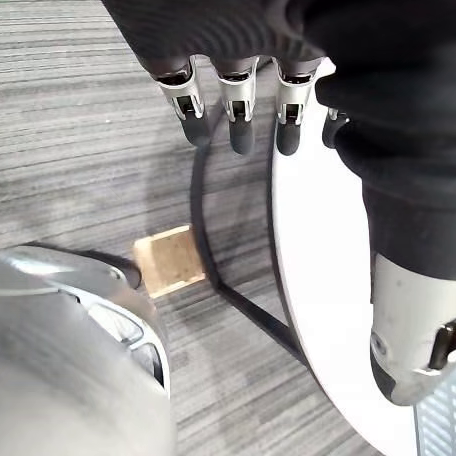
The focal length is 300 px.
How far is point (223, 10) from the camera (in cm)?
7.1
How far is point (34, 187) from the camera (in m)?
0.49
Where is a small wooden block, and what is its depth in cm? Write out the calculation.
Pixel: (171, 258)
Edges: (160, 233), (179, 288)
Apparent size = sqrt((179 - 160)^2 + (288 - 233)^2) = 58 px
True size: about 11.2 cm
Depth = focal length * true size / apparent size = 300 * 11.2 / 58 = 57.9 cm
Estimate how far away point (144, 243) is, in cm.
55.9
